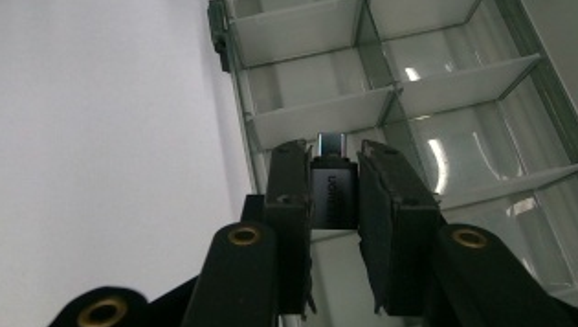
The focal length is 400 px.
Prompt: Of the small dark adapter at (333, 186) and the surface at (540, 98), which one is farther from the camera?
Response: the surface at (540, 98)

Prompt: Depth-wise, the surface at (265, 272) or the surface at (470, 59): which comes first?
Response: the surface at (265, 272)

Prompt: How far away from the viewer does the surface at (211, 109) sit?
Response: roughly 211 mm

